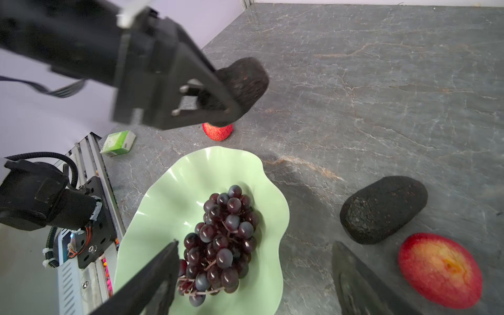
### Would the red apple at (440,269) appear on the left or right if this photo were shown unmirrored?
right

### Which way should the red apple slide to get farther from the centre of the photo, left or right?
right

